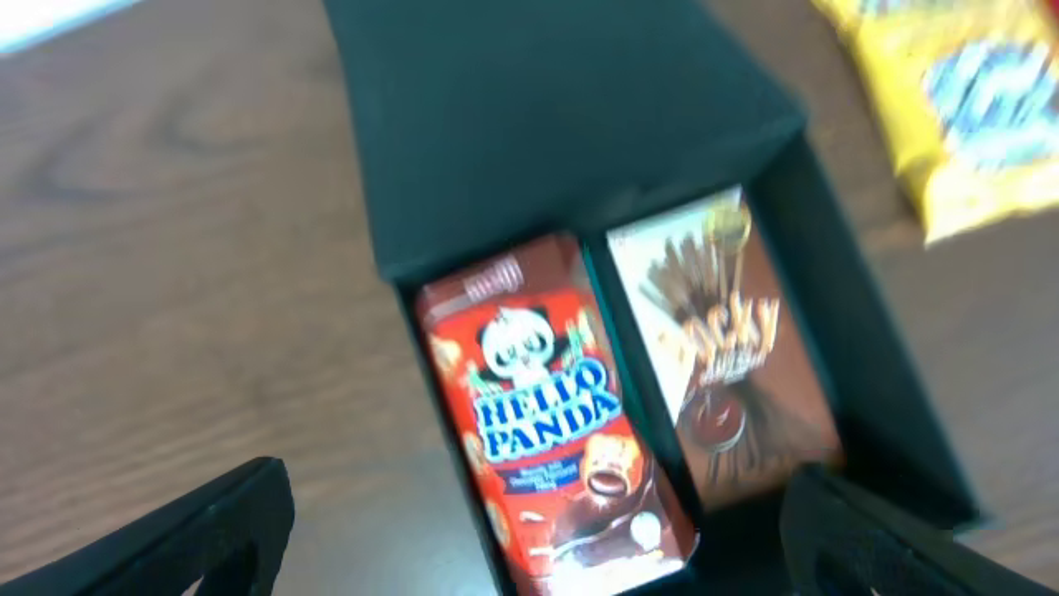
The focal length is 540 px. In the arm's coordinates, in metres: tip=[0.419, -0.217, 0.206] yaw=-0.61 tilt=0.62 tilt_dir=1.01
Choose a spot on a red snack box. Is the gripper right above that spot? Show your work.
Red snack box: at (593, 530)
Where the gripper would land: (541, 433)
Offset right in the picture ≈ 0.021 m
Offset up in the picture ≈ -0.037 m
Picture right, in the arm's axes = (cos(yaw), sin(yaw)) = (cos(-0.61), sin(-0.61)) = (0.820, -0.573)
Picture up, in the arm's axes = (-sin(yaw), cos(yaw)) = (0.573, 0.820)
Move = offset right × picture right + offset up × picture up = 0.021 × (0.820, -0.573) + (-0.037) × (0.573, 0.820) = (-0.004, -0.042) m
Goal = tip + move = (0.419, -0.217) + (-0.004, -0.042) = (0.415, -0.259) m
Distance to move = √((-0.004)² + (-0.042)²) = 0.042 m
Lined up (within 0.02 m)? 0.042 ≥ 0.02, so no
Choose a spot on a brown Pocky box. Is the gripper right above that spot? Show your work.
Brown Pocky box: at (740, 389)
Where the gripper would land: (541, 433)
Offset right in the picture ≈ 0.099 m
Offset up in the picture ≈ 0.018 m
Picture right, in the arm's axes = (cos(yaw), sin(yaw)) = (cos(-0.61), sin(-0.61)) = (0.820, -0.573)
Picture up, in the arm's axes = (-sin(yaw), cos(yaw)) = (0.573, 0.820)
Move = offset right × picture right + offset up × picture up = 0.099 × (0.820, -0.573) + 0.018 × (0.573, 0.820) = (0.091, -0.042) m
Goal = tip + move = (0.419, -0.217) + (0.091, -0.042) = (0.510, -0.259) m
Distance to move = √(0.091² + (-0.042)²) = 0.100 m
Lined up (within 0.02 m)? 0.100 ≥ 0.02, so no
